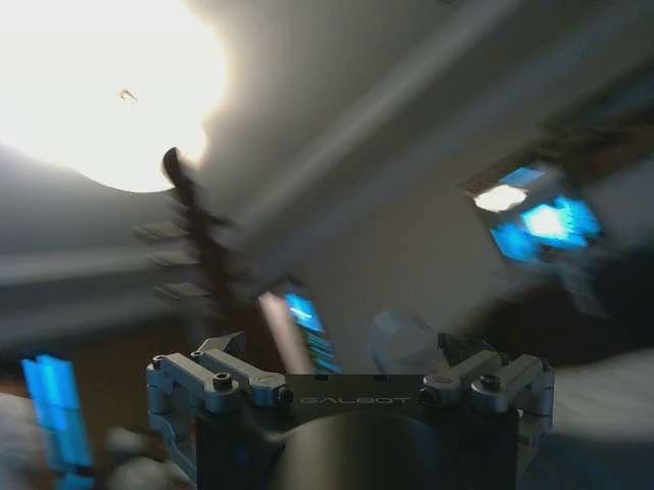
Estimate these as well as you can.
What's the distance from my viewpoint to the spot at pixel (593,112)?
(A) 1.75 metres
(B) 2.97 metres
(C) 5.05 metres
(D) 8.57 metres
(B) 2.97 metres

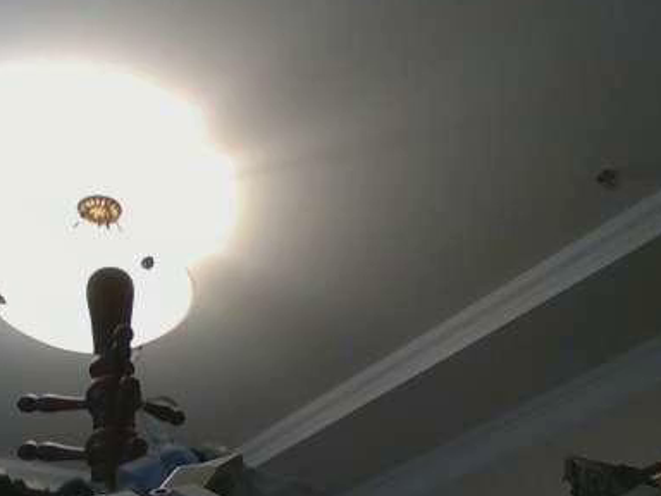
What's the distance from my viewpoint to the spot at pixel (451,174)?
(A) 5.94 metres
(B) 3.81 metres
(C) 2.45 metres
(C) 2.45 metres

